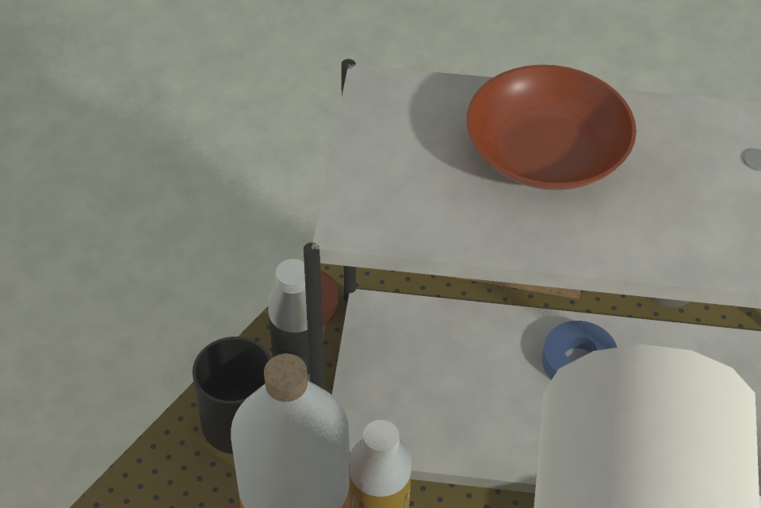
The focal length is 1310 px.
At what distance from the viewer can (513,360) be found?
128.2 cm

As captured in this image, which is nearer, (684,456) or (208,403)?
(684,456)

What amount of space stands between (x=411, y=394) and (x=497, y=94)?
1.117 ft

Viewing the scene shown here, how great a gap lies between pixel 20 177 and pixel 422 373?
1.260 meters

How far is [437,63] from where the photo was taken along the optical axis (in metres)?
2.503

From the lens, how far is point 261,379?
1.242 m

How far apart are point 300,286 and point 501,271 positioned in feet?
0.875

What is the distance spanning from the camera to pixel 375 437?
1085 millimetres

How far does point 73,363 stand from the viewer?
2059mm

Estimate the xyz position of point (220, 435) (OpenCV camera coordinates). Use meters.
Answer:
(-0.147, 0.167, 1.208)

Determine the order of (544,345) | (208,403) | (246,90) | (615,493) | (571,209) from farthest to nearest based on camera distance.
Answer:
(246,90), (544,345), (208,403), (571,209), (615,493)

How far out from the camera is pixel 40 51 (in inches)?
98.82

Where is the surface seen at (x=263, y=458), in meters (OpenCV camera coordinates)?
(-0.084, 0.147, 0.946)

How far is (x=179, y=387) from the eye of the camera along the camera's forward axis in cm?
203.3

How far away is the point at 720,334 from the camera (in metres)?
1.305

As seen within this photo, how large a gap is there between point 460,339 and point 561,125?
318 mm

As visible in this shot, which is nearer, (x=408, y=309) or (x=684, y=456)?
(x=684, y=456)
